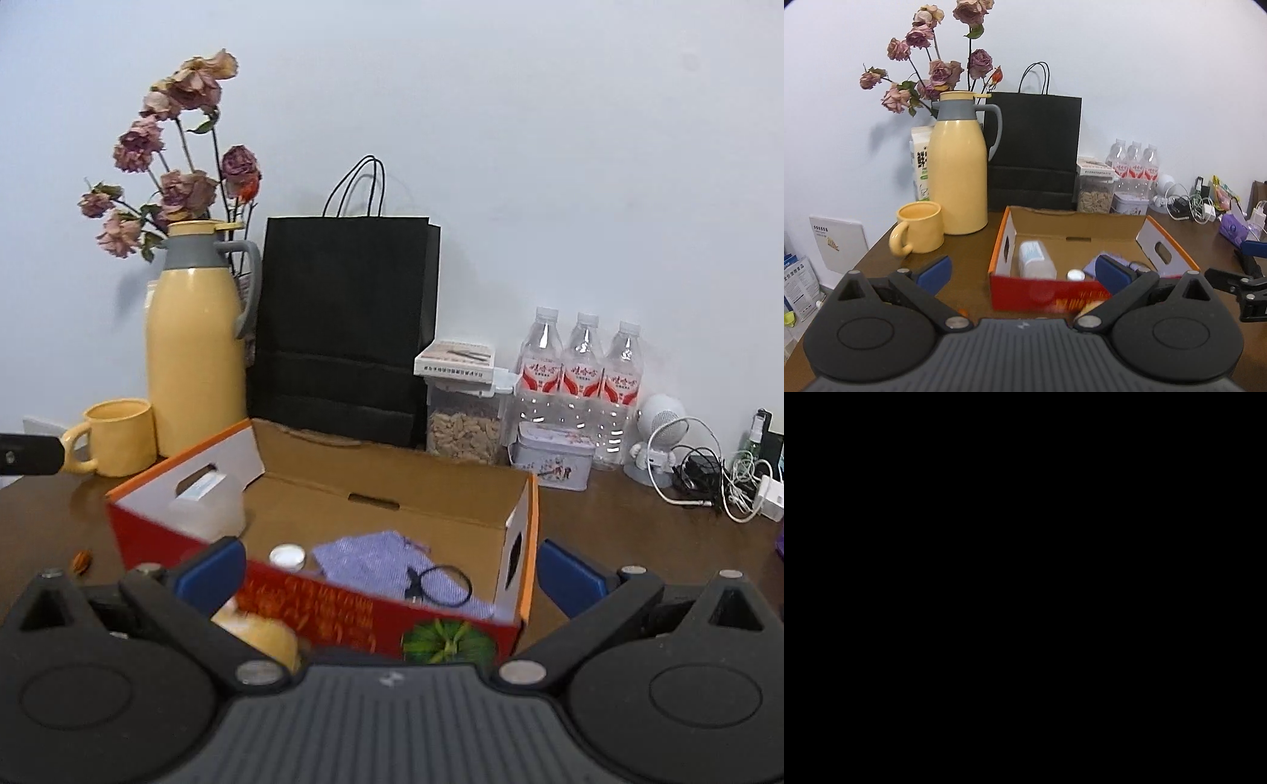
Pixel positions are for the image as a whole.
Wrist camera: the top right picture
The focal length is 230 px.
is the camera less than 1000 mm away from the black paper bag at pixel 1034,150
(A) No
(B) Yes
B
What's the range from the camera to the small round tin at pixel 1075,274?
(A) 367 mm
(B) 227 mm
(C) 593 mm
A
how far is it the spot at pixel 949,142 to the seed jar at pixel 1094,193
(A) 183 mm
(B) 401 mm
B
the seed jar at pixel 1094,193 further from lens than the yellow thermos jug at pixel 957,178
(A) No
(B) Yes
B
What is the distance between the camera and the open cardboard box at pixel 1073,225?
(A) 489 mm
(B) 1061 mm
A
